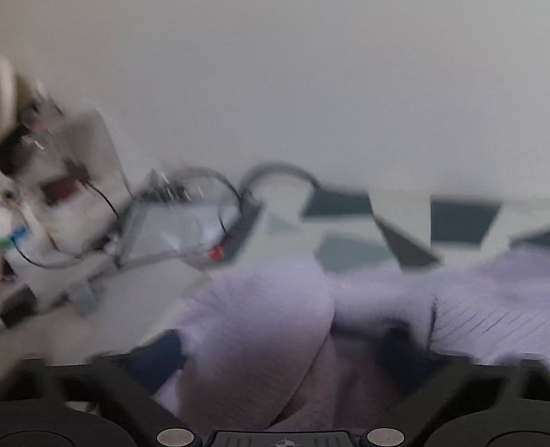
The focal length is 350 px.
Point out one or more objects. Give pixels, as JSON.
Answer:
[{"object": "sweater", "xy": [264, 336]}]

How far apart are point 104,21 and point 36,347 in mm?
549

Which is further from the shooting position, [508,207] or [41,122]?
[41,122]

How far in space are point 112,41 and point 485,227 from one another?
0.66 m

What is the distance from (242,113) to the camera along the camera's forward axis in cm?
53.6

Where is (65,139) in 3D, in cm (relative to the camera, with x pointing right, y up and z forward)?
(-41.2, 17.0, 61.2)

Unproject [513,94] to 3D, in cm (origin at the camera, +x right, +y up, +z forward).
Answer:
(29.5, 16.8, 35.8)

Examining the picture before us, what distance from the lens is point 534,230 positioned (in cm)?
36.4

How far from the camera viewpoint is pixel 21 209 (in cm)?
64.6

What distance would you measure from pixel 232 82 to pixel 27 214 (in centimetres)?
51.5

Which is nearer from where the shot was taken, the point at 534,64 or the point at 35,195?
the point at 534,64

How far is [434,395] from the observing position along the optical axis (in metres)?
0.07

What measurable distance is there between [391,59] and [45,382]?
46.7 cm

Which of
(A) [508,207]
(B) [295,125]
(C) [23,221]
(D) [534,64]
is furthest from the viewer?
(C) [23,221]

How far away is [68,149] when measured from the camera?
2.032 ft

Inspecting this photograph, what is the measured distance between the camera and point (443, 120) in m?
0.42

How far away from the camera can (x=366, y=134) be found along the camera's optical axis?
1.570ft

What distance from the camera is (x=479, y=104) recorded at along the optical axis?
1.270 ft
